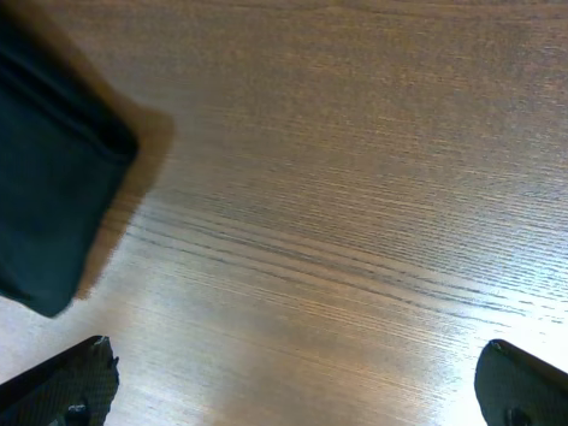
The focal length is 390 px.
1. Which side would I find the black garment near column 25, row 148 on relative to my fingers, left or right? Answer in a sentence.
Compared with the jaws, the black garment near column 25, row 148 is off to the left.
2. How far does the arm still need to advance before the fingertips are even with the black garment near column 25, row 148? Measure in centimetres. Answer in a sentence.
Along the gripper's pointing direction, the black garment near column 25, row 148 lies ahead of the fingertips by 22.9 cm.
